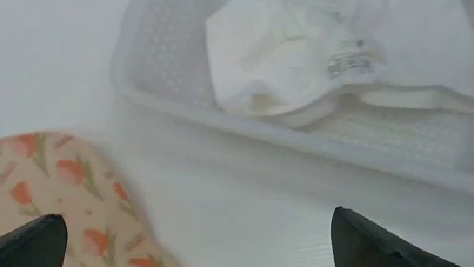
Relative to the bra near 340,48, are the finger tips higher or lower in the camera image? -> In the camera image, the finger tips appear lower than the bra near 340,48.
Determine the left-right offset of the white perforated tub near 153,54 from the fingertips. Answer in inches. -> With respect to the gripper tips, the lateral displacement of the white perforated tub near 153,54 is 1.9in to the left.
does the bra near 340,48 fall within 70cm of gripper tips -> Yep.
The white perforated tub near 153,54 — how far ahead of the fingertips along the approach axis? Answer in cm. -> The along-axis distance from the fingertips to the white perforated tub near 153,54 works out to 26.9cm.
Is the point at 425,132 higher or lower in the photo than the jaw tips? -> In the photo, the point at 425,132 appears higher than the jaw tips.
